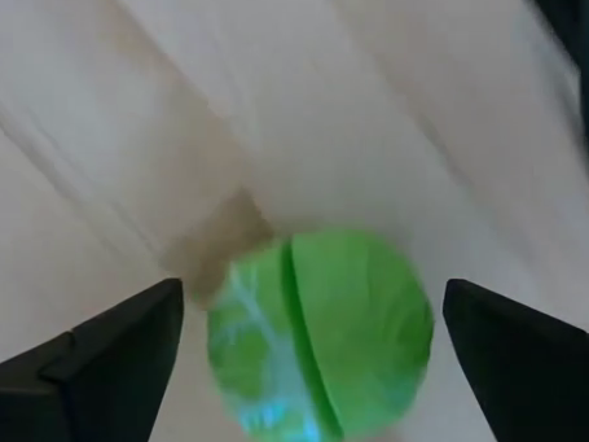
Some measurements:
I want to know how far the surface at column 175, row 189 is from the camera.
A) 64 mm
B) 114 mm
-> B
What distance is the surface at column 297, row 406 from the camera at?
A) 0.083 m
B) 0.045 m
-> A
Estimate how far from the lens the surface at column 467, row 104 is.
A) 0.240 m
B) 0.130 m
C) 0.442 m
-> B
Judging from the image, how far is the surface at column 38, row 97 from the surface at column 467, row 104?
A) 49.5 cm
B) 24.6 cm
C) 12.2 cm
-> C
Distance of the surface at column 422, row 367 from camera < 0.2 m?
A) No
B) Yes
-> B
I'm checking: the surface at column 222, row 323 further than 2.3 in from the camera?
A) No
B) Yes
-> B
